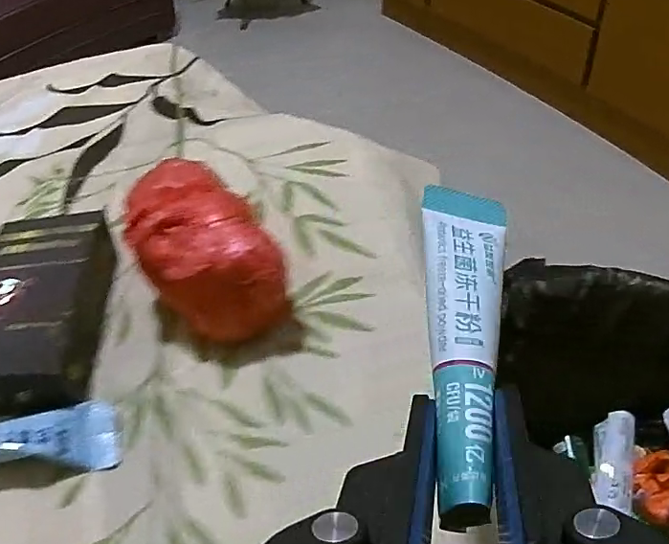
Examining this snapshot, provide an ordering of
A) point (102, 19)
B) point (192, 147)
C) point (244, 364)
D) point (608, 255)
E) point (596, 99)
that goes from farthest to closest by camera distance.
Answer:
point (102, 19)
point (596, 99)
point (608, 255)
point (192, 147)
point (244, 364)

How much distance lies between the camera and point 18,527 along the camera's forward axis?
6.24 inches

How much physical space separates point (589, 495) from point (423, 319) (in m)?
0.134

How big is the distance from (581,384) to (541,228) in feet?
2.705

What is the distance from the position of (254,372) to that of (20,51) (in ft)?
6.080

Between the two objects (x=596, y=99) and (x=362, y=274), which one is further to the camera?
(x=596, y=99)

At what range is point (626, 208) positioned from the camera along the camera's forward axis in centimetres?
119.1

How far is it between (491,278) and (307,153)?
181 millimetres

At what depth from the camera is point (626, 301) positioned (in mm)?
366

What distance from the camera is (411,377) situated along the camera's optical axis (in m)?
0.192

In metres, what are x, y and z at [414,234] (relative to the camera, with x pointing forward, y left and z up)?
(0.258, -0.035, 0.017)

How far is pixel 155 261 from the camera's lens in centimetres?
19.2

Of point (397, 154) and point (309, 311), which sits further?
point (397, 154)

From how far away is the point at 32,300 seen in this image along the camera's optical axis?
20.0 cm

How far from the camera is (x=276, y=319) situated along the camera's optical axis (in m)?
0.211

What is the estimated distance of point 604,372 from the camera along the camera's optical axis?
1.251ft

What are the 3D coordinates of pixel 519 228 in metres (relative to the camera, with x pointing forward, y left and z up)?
(1.157, -0.375, 0.090)
